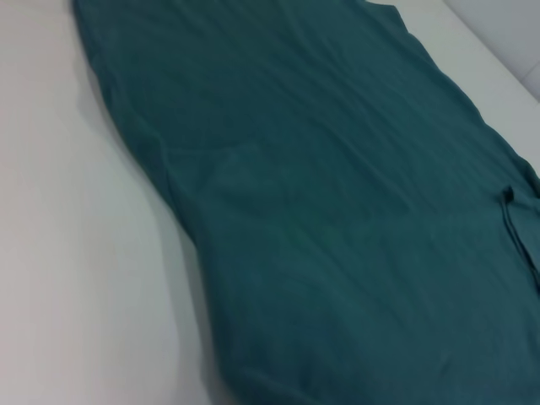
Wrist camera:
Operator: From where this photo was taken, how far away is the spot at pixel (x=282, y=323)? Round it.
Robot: 25 cm
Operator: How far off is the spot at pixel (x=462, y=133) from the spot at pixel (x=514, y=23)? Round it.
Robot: 55 cm
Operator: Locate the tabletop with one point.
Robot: (x=68, y=254)
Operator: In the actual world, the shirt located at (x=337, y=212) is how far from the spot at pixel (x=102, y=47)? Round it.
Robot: 19 cm
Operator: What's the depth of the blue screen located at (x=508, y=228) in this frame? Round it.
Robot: not in view
